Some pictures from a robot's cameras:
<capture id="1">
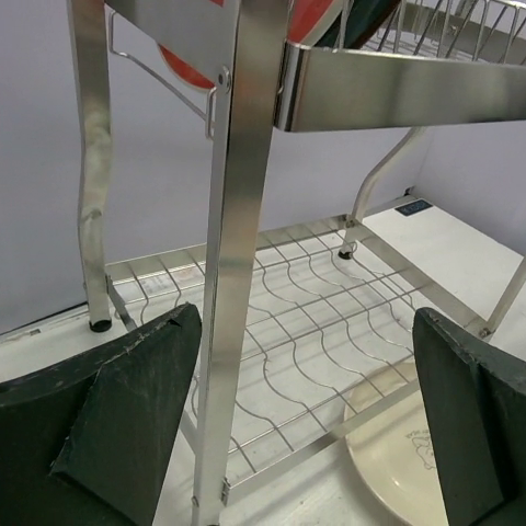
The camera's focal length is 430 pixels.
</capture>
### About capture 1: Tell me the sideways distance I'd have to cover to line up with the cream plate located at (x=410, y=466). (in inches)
right 3.8 inches

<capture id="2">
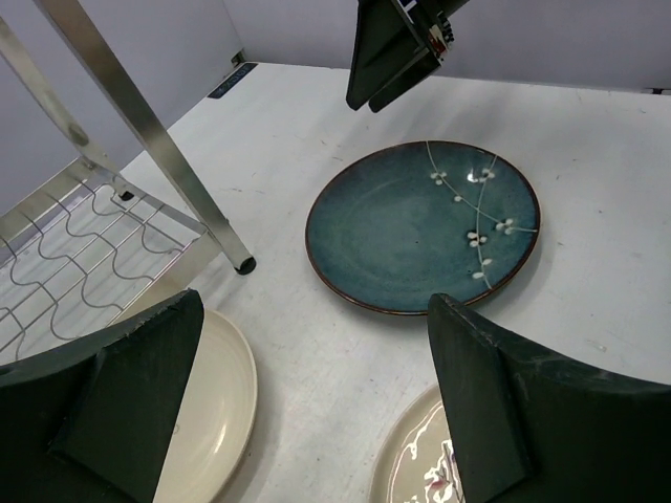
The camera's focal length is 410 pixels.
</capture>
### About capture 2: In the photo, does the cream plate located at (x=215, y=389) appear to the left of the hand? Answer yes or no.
yes

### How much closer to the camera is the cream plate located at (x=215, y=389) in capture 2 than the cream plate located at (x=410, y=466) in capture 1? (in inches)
2.8 inches

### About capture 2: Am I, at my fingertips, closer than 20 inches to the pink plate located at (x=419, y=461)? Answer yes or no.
yes

